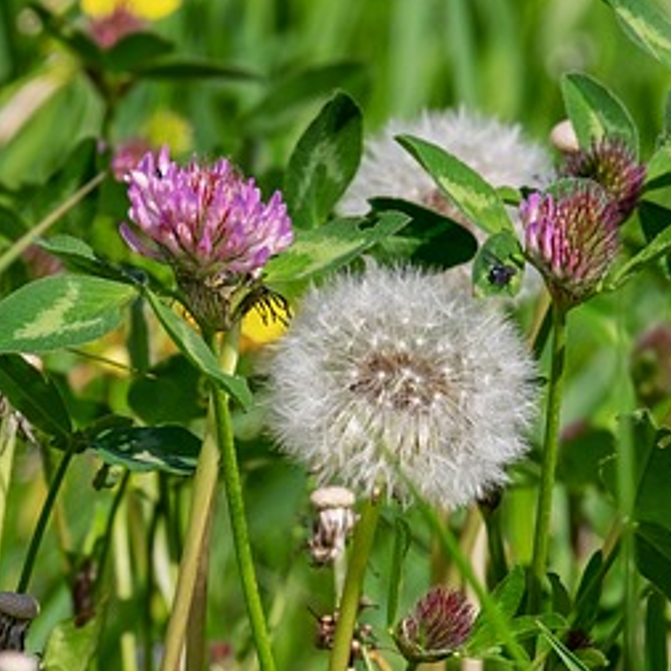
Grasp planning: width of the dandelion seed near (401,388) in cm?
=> About 3.8 cm.
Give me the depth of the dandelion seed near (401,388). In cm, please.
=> About 50.9 cm.
